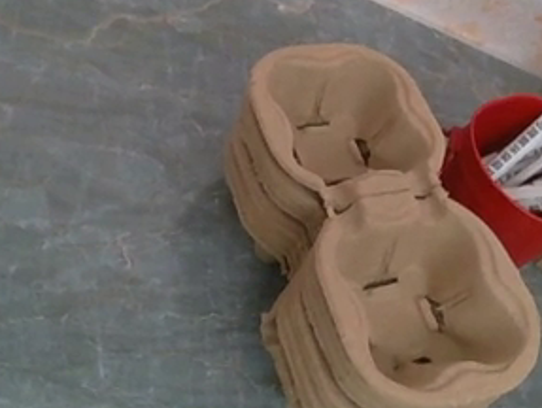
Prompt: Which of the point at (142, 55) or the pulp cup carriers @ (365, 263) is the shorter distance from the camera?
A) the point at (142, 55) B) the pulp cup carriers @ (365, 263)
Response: B) the pulp cup carriers @ (365, 263)

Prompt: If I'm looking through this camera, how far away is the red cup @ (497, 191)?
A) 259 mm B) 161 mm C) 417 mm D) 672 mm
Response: C) 417 mm

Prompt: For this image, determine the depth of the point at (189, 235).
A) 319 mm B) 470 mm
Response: B) 470 mm

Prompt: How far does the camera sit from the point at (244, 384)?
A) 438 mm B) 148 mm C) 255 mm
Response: A) 438 mm

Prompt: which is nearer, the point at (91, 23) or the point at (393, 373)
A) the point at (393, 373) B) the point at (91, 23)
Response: A) the point at (393, 373)

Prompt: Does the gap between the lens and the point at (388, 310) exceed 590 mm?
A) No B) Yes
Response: A) No

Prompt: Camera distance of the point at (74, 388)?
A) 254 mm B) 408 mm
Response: B) 408 mm

